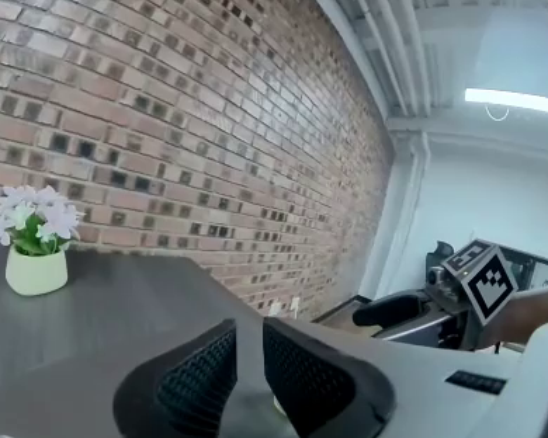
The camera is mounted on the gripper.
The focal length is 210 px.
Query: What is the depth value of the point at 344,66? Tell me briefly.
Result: Roughly 1.36 m from the viewpoint.
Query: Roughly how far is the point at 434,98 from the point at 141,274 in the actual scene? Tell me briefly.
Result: 3.30 m or so.
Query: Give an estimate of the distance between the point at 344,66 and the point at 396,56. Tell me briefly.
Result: About 0.56 m, straight-line.
